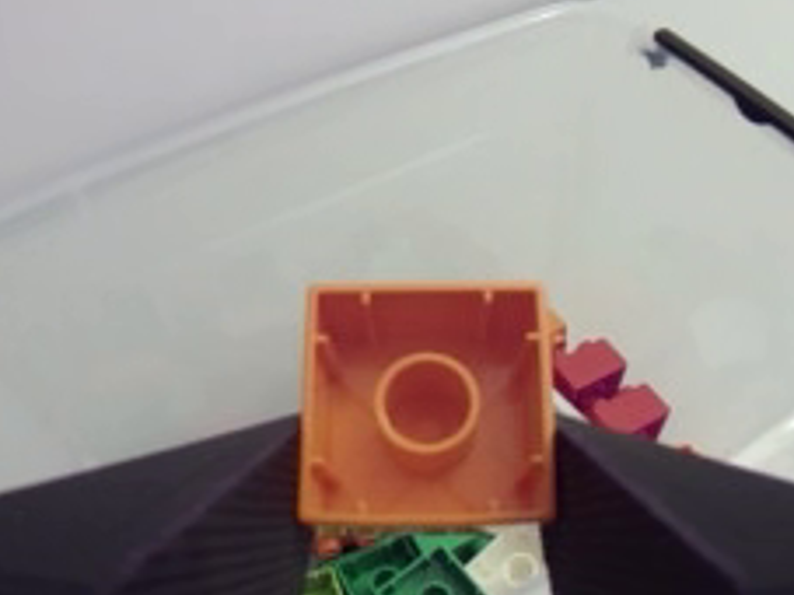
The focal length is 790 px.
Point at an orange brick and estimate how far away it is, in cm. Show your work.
Position in the image: (428, 393)
Edges: (428, 285), (428, 530)
Size in the image = 530 - 285 = 245 px
True size ≈ 3.2 cm
Distance from the camera = focal length · true size / size in the image = 790 · 3.2 / 245 = 10.3 cm
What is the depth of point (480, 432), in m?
0.10
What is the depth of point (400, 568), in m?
0.29
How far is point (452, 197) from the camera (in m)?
0.32
